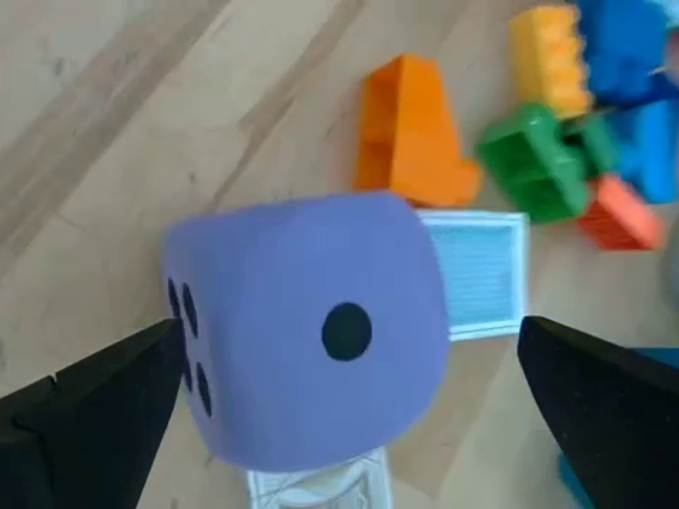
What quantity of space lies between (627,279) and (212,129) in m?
0.306

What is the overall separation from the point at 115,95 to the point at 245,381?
0.126 meters

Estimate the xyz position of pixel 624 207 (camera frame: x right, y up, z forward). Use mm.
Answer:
(168, 28, 283)

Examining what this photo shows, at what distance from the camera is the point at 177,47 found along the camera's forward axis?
184mm

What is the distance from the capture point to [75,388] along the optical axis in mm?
67

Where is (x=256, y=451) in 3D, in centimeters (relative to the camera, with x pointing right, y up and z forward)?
(-2.3, -5.5, 12.5)

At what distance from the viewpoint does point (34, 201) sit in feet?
0.520

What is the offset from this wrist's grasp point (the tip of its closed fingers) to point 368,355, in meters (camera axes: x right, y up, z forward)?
(0.006, -0.011, 0.028)

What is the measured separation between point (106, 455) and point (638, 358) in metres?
0.092

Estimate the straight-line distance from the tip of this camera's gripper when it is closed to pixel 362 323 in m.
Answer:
0.028

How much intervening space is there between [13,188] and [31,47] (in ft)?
0.171

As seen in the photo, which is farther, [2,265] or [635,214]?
[635,214]

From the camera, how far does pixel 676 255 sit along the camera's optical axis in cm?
36.2

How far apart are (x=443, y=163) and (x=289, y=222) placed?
4.47 inches

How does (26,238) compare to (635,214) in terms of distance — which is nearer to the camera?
(26,238)

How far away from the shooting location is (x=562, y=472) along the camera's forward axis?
30.2 cm

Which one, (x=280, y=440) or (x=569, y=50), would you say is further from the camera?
(x=569, y=50)

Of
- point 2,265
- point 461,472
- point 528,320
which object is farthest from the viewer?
point 461,472

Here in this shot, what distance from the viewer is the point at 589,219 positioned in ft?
0.977

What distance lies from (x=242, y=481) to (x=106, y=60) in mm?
184

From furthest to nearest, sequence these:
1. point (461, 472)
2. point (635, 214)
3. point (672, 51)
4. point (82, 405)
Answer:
point (672, 51), point (635, 214), point (461, 472), point (82, 405)

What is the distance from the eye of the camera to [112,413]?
7.2 centimetres

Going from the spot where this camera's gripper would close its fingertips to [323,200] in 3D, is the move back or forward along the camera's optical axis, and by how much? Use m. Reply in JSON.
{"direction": "forward", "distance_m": 0.027}

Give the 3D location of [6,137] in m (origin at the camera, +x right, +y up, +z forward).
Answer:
(-0.119, 0.042, 0.154)

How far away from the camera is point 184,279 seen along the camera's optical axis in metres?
0.135

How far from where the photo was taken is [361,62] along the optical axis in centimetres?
22.8

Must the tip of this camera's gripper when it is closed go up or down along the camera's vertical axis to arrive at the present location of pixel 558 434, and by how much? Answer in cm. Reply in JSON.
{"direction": "down", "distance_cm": 1.7}
